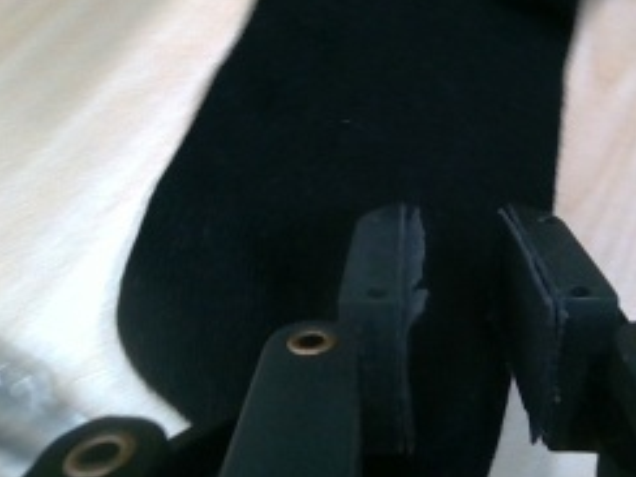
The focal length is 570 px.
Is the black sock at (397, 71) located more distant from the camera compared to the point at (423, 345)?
Yes.

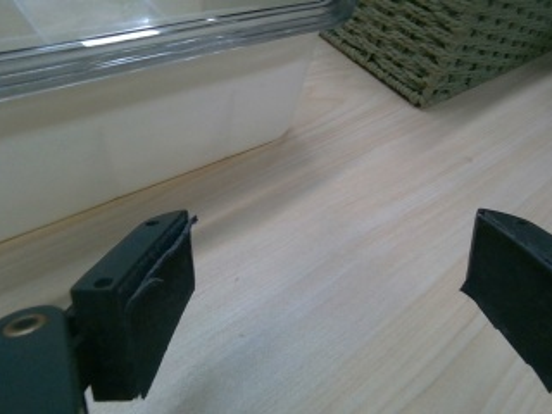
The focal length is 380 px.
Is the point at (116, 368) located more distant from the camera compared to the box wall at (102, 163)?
No.

